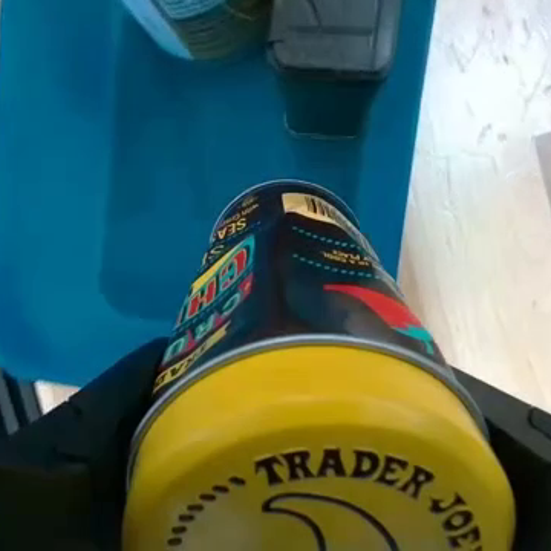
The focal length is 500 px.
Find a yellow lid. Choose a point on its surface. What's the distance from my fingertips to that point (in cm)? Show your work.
Where the fingertips would meet: at (284, 362), depth ≈ 10.9 cm
Yellow lid: at (317, 452), depth ≈ 5.6 cm
Forward = object depth - fingertip depth = 5.6 - 10.9 = -5.3 cm
Right of the fingertips ≈ -0.1 cm
Down from the fingertips ≈ 0.1 cm
Straight-line distance = √(forward² + right² + down²) = √((-5.3)² + (-0.1)² + 0.1²) = 5.3 cm
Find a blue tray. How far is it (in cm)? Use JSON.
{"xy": [140, 132], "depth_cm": 20.8}
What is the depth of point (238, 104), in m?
0.20
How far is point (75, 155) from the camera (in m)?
0.20
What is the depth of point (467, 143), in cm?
19.0
